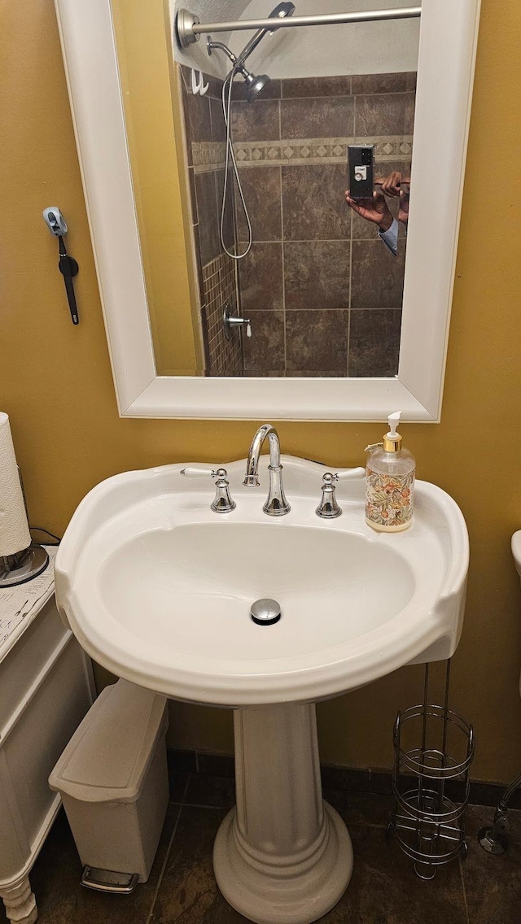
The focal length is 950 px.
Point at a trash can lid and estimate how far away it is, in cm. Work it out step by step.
Pixel: (112, 746)
Endpoints: (76, 799), (151, 691)
Span in the image = sqrt((151 - 76)**2 + (799 - 691)**2) = 131 px
Physical span ~ 23.6 cm
Depth = focal length * physical span / span in the image = 950 * 23.6 / 131 = 171.1 cm
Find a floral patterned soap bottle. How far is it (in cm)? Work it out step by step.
Pixel: (390, 482)
Endpoints: (387, 531), (391, 414)
Span in the image = sqrt((391 - 387)**2 + (531 - 414)**2) = 117 px
Physical span ~ 18.4 cm
Depth = focal length * physical span / span in the image = 950 * 18.4 / 117 = 149.4 cm
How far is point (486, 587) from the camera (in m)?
1.677
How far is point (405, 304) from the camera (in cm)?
148.9
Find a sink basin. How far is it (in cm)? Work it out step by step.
Pixel: (236, 559)
Endpoints: (55, 578), (461, 595)
Span in the image = sqrt((461 - 55)**2 + (595 - 578)**2) = 406 px
Physical span ~ 63.3 cm
Depth = focal length * physical span / span in the image = 950 * 63.3 / 406 = 148.1 cm
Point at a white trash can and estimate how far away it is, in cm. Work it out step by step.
Pixel: (116, 786)
Endpoints: (108, 891), (125, 680)
Span in the image = sqrt((125 - 108)**2 + (891 - 680)**2) = 212 px
Physical span ~ 38.2 cm
Depth = focal length * physical span / span in the image = 950 * 38.2 / 212 = 171.2 cm
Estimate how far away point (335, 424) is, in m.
1.594
